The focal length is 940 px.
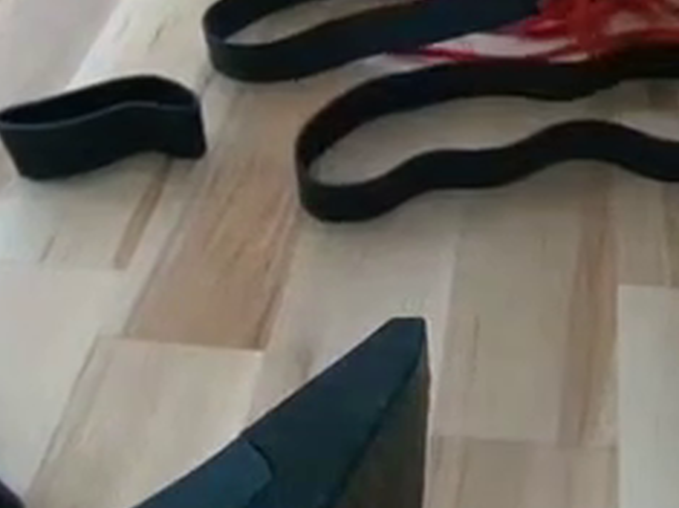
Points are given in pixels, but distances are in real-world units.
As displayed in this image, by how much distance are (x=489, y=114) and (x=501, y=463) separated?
120mm

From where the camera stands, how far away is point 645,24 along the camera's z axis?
305 mm

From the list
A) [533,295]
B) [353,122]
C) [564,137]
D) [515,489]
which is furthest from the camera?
[353,122]

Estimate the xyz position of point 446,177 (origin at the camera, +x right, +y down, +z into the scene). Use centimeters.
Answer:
(3.1, -2.2, 26.9)

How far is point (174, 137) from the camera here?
284mm

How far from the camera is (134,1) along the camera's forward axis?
34.8 cm

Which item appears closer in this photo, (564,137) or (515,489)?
(515,489)

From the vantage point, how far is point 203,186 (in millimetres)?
282

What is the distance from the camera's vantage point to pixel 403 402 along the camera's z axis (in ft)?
0.277

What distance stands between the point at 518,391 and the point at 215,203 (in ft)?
0.346

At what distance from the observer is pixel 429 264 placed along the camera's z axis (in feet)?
0.836

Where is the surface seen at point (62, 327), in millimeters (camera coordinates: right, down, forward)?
(-69, 18, 253)

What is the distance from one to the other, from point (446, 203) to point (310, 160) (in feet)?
0.140

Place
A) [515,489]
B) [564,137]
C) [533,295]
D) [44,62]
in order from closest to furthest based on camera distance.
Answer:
[515,489] → [533,295] → [564,137] → [44,62]

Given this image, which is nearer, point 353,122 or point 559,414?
point 559,414

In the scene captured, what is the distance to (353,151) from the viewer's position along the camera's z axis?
0.934ft

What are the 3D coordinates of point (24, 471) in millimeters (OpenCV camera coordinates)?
(-69, 49, 227)

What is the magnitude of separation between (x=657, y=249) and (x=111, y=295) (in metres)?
0.147

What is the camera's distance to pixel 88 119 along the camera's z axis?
275 millimetres

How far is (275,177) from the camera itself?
0.927 feet

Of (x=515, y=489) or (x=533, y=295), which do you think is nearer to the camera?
(x=515, y=489)

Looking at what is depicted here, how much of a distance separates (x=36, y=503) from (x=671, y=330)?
15.5cm

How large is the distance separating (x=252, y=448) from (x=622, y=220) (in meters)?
0.205
